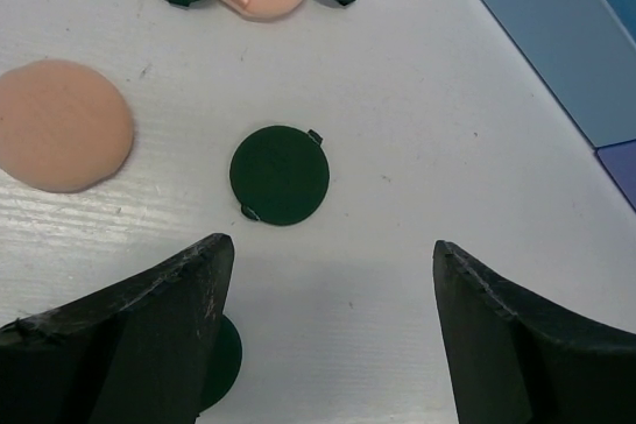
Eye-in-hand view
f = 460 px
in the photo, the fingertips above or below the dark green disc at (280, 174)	Below
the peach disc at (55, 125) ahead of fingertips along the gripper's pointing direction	6.7 cm
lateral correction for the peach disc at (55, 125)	Left
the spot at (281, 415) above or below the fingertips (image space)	Below
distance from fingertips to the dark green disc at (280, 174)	10.2 cm
